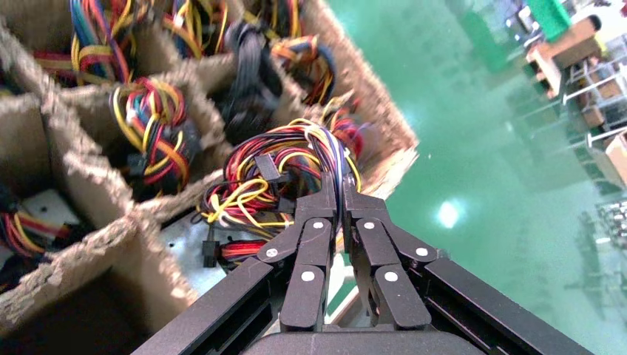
lens-to-spot at pixel column 146, row 185 distance ... 22.1 cm
lens-to-spot at pixel column 134, row 163 distance ... 22.9 cm
lens-to-spot at pixel column 303, row 18 distance ... 35.4 cm
lens-to-spot at pixel column 362, row 92 distance ... 37.8 cm
